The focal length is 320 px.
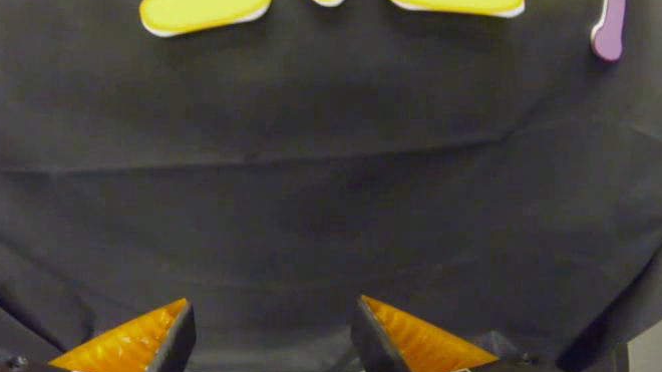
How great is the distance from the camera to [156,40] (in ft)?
0.823

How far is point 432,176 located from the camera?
39.0 cm

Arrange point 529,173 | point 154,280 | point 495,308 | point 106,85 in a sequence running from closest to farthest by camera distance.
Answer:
point 106,85
point 529,173
point 154,280
point 495,308

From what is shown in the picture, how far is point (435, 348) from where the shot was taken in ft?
0.337

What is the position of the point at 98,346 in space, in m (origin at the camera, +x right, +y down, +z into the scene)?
(-0.080, 0.069, 0.080)

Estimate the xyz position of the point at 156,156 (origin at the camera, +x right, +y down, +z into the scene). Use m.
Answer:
(-0.202, -0.039, 0.338)

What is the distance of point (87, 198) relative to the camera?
1.221 ft

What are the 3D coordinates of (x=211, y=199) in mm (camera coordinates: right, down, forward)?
(-150, 19, 386)

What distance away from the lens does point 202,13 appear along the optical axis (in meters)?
0.234

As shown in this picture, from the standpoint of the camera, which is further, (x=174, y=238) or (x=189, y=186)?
(x=174, y=238)

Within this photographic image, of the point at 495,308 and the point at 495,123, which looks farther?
the point at 495,308

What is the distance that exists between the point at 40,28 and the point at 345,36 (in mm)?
348

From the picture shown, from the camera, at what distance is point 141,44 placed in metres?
0.251

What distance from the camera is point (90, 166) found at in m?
0.337

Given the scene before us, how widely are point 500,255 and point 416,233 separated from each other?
0.672 ft

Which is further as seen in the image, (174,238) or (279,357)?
(279,357)

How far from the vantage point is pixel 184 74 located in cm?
27.9

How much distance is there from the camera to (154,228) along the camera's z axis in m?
0.417

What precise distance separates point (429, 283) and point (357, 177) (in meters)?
0.303

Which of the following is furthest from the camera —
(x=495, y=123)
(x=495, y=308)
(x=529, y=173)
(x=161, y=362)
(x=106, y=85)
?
(x=495, y=308)

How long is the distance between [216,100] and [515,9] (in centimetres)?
33.9

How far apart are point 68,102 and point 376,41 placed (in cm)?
35.5

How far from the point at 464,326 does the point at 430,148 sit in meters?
0.580
